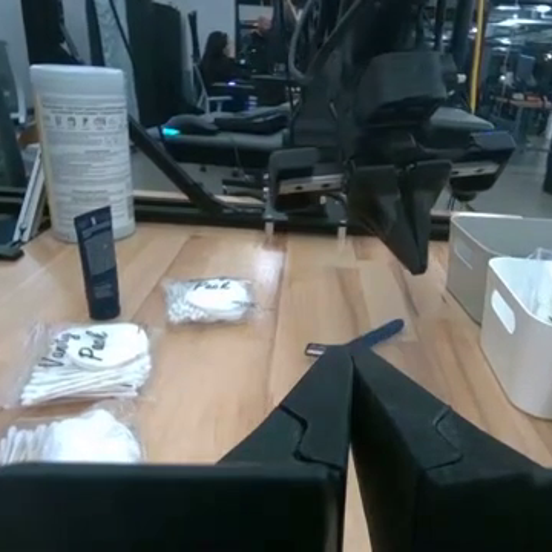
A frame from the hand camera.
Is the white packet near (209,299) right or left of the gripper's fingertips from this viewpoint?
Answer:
left
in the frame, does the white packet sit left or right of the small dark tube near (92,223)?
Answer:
right
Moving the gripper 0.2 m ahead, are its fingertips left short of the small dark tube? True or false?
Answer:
true
